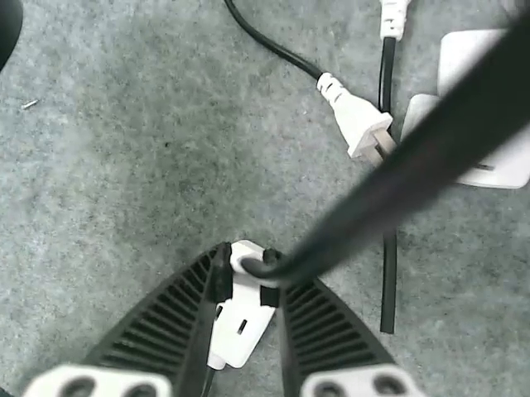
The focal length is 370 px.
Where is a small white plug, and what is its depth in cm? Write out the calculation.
Pixel: (391, 26)
Edge pixels: (381, 20), (405, 20)
Size in the image = 405 - 381 = 24 px
Physical size ~ 1.0 cm
Depth = focal length * physical size / size in the image = 370 * 1.0 / 24 = 15.4 cm
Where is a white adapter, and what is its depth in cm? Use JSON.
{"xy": [242, 318], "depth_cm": 17.0}
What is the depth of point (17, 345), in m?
0.208
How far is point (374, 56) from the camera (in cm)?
17.2
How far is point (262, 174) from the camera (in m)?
0.182
